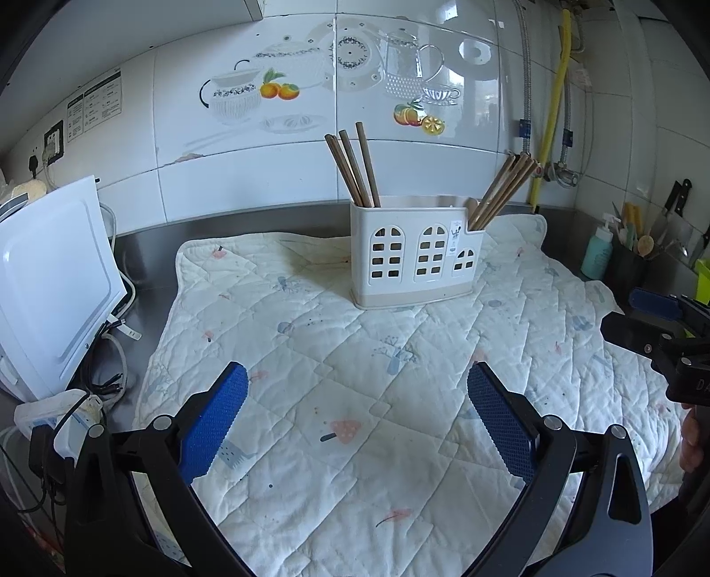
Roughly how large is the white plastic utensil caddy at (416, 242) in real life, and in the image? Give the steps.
True size ≈ 15.6 cm
Endpoints: (416, 196), (418, 303)
Apparent size = sqrt((418 - 416)^2 + (303 - 196)^2) = 107 px
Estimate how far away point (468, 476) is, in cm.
17.3
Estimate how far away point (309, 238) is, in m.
0.447
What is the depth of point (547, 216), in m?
0.541
